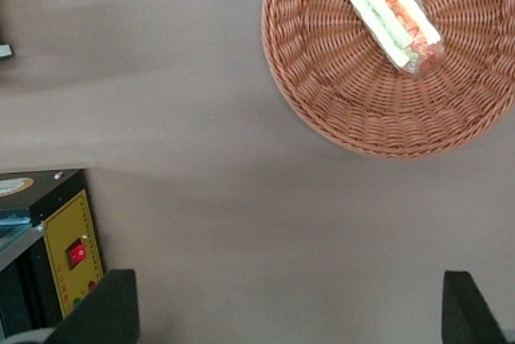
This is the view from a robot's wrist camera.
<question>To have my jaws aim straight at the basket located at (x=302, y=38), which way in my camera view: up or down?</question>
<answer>In the wrist camera image, pointing straight at the basket requires the gripper to move up.</answer>
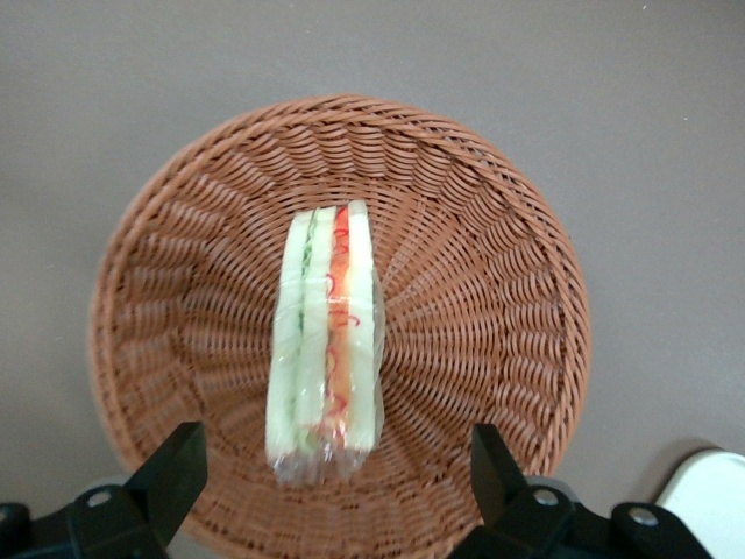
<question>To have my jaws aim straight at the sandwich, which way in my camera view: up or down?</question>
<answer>In the wrist camera image, pointing straight at the sandwich requires the gripper to move up.</answer>
